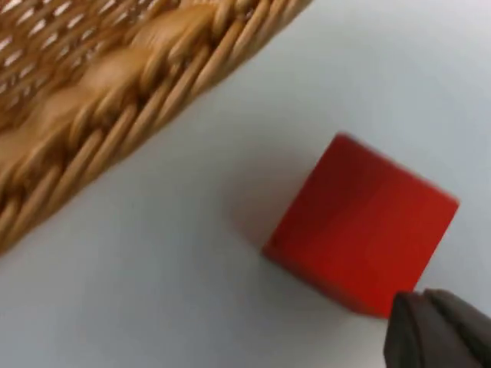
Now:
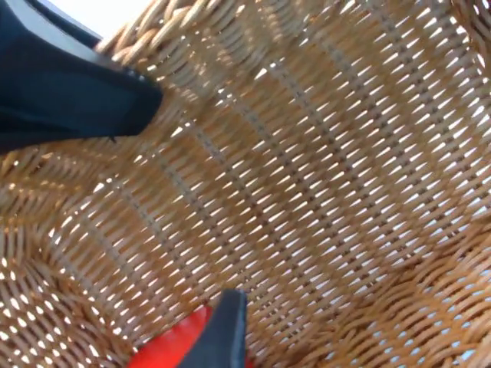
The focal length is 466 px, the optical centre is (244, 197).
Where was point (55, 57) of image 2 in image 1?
out of view
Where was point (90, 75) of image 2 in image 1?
out of view
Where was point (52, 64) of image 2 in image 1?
out of view
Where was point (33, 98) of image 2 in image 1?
out of view
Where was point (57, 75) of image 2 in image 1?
out of view
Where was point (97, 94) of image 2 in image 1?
out of view
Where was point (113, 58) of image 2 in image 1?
out of view
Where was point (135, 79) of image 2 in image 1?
out of view
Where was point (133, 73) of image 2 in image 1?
out of view
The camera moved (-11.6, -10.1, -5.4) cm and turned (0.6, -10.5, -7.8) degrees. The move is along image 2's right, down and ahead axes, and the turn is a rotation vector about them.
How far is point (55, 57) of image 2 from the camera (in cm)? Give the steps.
Same point in image 1: out of view, so can't triangulate
Depth by eye ≈ 14.9 cm
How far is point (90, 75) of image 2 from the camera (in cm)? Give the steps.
Same point in image 1: out of view, so can't triangulate
Depth by eye ≈ 16.3 cm
